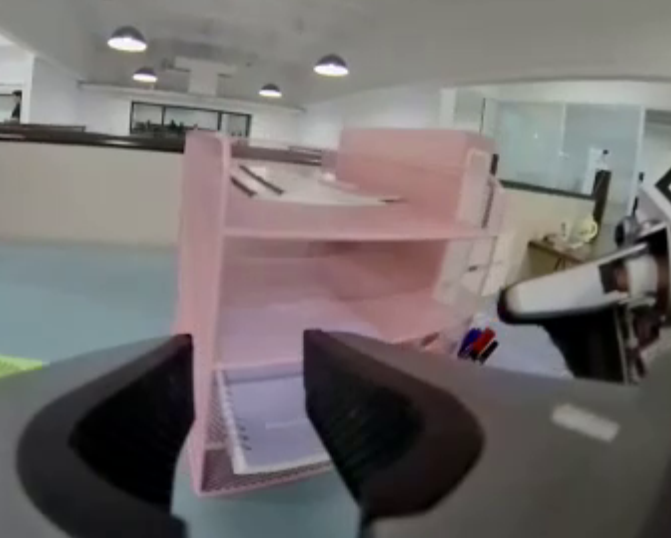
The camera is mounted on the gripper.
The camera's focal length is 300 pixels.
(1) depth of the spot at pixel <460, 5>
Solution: 302.4 cm
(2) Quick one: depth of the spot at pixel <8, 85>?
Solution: 210.7 cm
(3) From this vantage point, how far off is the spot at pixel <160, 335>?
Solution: 38.4 cm
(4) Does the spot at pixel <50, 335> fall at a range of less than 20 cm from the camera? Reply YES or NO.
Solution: NO
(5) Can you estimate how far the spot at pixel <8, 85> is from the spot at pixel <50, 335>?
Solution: 537.7 cm
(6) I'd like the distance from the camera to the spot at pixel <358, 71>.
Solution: 477.8 cm
